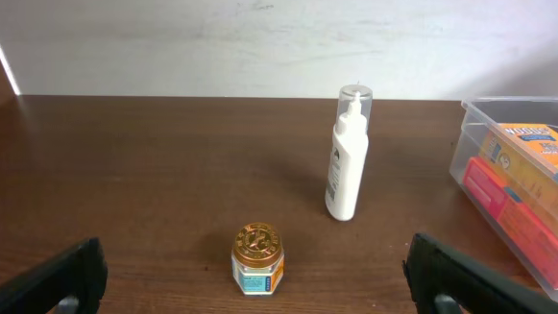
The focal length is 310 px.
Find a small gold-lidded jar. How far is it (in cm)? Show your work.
Pixel: (256, 256)
Edge pixels: (257, 223), (257, 294)
Size in pixels = 294 − 223 = 71 px
Physical size ≈ 5.9 cm
Distance = focal length × physical size / size in pixels = 310 × 5.9 / 71 = 25.8 cm
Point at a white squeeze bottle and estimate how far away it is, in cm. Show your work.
Pixel: (351, 142)
Edge pixels: (331, 154), (365, 158)
Size in pixels = √((365 − 331)² + (158 − 154)²) = 34 px
Physical size ≈ 3.3 cm
Distance = focal length × physical size / size in pixels = 310 × 3.3 / 34 = 30.1 cm
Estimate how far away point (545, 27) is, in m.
0.536
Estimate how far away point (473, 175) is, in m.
0.370
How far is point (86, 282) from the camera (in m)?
0.085
